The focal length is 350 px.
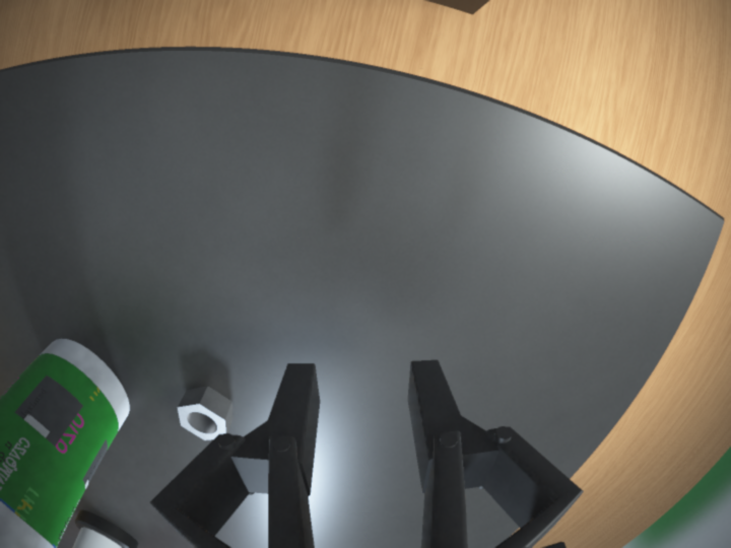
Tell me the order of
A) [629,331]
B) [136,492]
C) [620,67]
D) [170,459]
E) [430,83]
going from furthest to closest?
[620,67] → [136,492] → [170,459] → [629,331] → [430,83]

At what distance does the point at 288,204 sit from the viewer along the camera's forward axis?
12.1 centimetres

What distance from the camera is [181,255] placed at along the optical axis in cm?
12.8

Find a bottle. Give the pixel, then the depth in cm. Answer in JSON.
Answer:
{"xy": [54, 440], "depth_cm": 10.2}

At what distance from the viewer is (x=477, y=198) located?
0.121 m

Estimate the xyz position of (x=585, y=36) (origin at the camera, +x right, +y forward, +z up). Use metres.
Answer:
(0.628, 0.694, 0.680)

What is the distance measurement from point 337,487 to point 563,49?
1084 mm

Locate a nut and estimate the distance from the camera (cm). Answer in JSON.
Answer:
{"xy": [208, 406], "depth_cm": 14.8}

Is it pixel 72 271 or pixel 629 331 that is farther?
pixel 629 331

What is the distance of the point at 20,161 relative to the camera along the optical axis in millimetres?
104

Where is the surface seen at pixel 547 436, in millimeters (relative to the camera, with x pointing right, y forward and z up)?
(115, 183, -103)

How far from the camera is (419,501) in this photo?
208 millimetres

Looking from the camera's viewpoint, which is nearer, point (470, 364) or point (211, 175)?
point (211, 175)

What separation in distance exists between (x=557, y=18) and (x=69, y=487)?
47.18 inches

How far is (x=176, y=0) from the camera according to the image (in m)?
0.641

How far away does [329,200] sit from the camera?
0.121 meters

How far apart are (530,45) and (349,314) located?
965 mm

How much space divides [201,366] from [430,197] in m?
0.129

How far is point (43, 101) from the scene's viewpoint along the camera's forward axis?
0.095 meters
